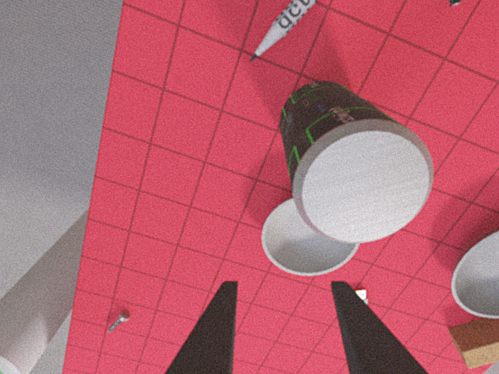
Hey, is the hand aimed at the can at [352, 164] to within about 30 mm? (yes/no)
no
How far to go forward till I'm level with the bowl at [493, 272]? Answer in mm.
144 mm
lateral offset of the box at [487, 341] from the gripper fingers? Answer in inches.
9 in to the right
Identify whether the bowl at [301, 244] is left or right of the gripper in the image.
right
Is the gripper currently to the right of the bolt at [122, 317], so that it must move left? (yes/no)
yes
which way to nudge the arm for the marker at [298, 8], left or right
right
